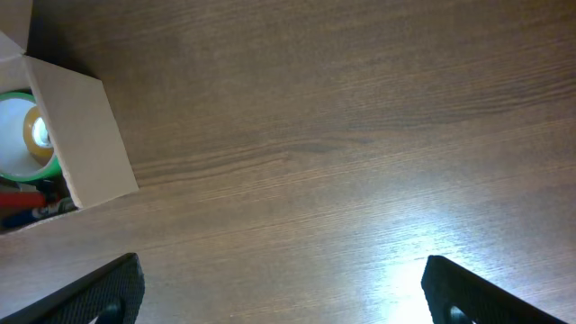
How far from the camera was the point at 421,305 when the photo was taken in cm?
35.6

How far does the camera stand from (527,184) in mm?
347

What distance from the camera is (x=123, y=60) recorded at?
0.34 metres

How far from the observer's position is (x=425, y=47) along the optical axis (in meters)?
0.34

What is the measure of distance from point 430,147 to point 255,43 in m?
0.24

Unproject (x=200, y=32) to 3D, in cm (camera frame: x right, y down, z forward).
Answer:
(-9.9, -14.9, 33.8)

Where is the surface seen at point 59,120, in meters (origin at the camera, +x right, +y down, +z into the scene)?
(-0.199, -0.036, 0.256)

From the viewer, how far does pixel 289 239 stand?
35.2cm

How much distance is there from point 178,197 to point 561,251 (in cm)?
46.6

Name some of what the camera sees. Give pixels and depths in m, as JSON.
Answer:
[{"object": "roll", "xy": [28, 141], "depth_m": 0.331}, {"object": "box wall", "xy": [85, 135], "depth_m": 0.284}]

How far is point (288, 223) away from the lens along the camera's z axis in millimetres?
351

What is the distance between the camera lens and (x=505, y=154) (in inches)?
13.57

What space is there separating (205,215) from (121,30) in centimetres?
23.8

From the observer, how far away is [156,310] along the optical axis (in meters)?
0.36

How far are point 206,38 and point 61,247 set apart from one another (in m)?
0.31
